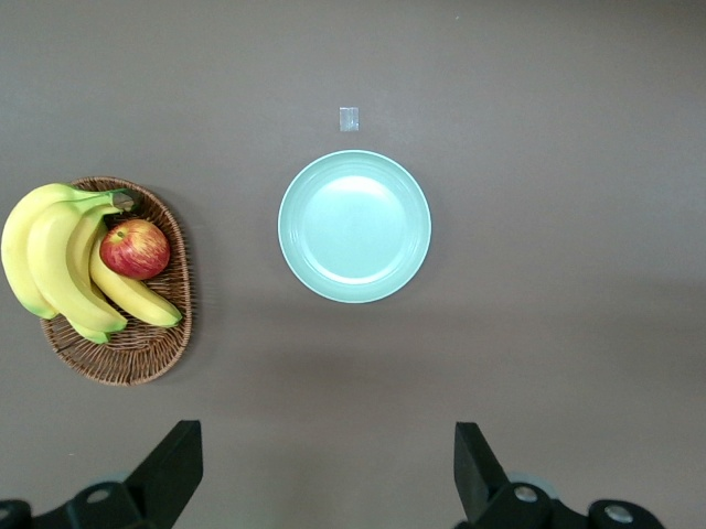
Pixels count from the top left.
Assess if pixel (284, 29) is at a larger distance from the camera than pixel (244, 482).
no
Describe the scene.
A brown woven basket holding bananas and a red apple sits on the left of a plain grey surface. A light turquoise plate lies near the middle, with a small clear or whitish square just above it. Two black gripper fingers reach in from the bottom edge.
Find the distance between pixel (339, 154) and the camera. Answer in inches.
The distance from the camera to pixel (339, 154) is 21.4 inches.
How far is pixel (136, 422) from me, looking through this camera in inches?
From the lens, pixel (136, 422) is about 24.4 inches away.
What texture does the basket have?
Woven wicker
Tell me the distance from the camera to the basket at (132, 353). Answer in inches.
The z-distance from the camera to the basket at (132, 353) is 23.6 inches.
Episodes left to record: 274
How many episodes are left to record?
274 episodes
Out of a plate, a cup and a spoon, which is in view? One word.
Plate
